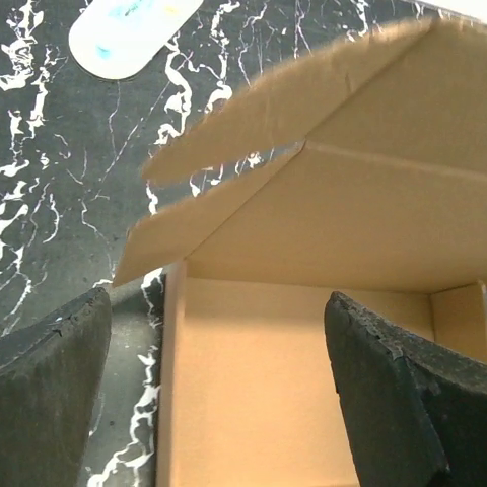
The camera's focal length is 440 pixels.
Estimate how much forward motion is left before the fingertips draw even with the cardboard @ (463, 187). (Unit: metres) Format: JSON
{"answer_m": 0.054}
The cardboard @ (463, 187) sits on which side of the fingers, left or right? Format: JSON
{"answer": "right"}
